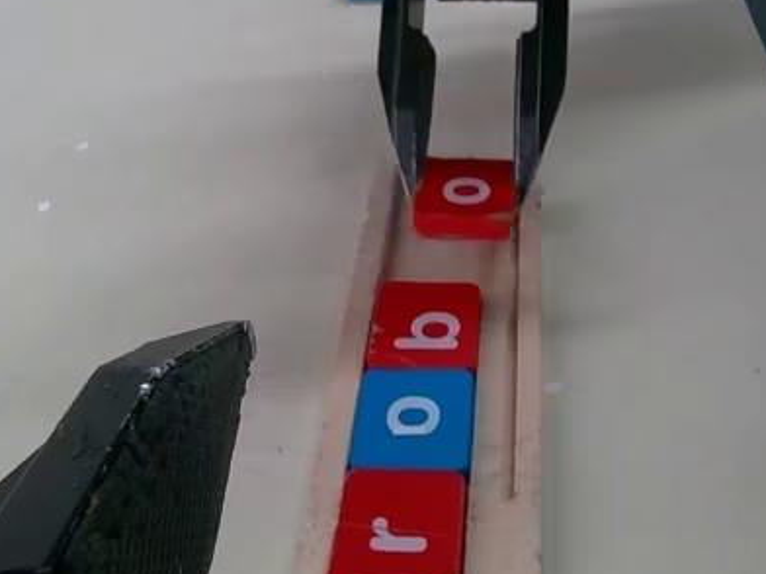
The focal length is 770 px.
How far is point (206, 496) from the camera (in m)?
0.084
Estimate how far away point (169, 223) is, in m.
0.262
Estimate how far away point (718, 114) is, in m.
0.285
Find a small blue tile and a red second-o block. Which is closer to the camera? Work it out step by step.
Small blue tile: at (415, 414), depth ≈ 20.4 cm
Red second-o block: at (468, 196), depth ≈ 23.0 cm
Depths: 20.4 < 23.0
Answer: small blue tile
